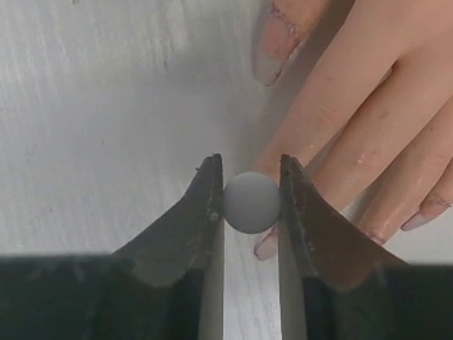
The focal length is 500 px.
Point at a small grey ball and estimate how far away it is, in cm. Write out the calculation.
Position in the image: (250, 193)
Edges: (252, 173), (252, 233)
Apparent size = 233 − 173 = 60 px
Actual size ≈ 1.5 cm
Distance = focal length × actual size ÷ apparent size = 500 × 1.5 ÷ 60 = 12.5 cm
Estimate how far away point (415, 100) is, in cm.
14.5
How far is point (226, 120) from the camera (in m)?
0.175
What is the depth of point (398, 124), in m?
0.148
